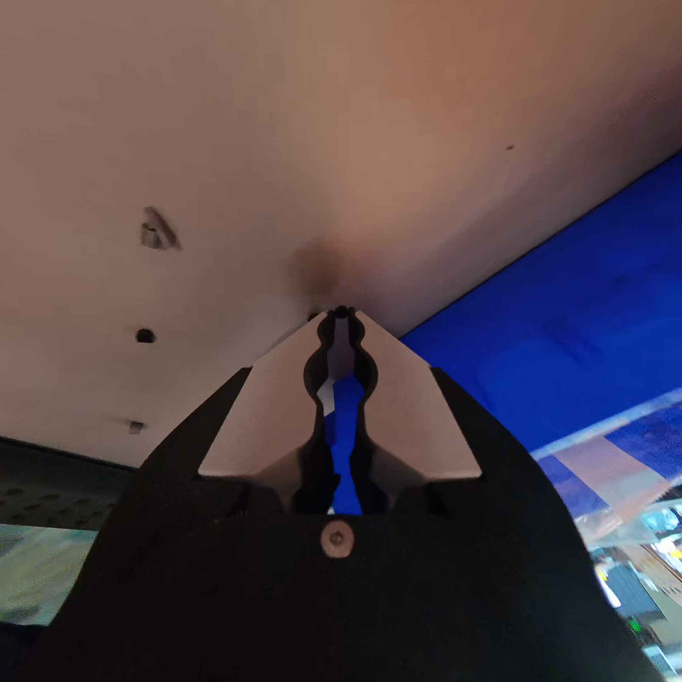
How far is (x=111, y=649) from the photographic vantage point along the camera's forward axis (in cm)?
3.9

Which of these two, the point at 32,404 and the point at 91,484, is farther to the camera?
the point at 91,484

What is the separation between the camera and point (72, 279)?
13.3 cm

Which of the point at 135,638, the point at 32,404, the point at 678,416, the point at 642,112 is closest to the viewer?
the point at 135,638

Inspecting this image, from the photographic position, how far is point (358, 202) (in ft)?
0.44

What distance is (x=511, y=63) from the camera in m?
0.11

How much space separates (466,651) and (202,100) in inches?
6.05

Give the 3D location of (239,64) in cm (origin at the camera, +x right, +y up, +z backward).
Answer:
(-3.4, 9.2, -9.5)

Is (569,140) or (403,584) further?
(569,140)

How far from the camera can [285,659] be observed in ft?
0.12

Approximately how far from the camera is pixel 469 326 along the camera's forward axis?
0.551 feet

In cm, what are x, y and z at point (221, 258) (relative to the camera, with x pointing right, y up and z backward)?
(-5.8, 4.0, -14.0)

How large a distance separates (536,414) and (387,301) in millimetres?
96

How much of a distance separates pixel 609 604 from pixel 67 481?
30.3 centimetres

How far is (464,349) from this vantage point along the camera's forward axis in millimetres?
161

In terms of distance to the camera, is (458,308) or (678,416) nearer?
(458,308)

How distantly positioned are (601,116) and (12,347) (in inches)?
12.06

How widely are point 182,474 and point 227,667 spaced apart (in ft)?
0.12

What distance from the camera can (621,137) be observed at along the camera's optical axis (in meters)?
0.14

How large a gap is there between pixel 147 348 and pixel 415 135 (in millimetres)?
177

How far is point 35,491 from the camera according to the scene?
208mm

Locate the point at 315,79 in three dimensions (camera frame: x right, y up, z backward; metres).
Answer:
(-0.009, 0.093, -0.102)

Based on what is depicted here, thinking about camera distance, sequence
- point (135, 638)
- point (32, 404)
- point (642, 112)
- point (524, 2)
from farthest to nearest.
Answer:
point (32, 404) > point (642, 112) > point (524, 2) > point (135, 638)
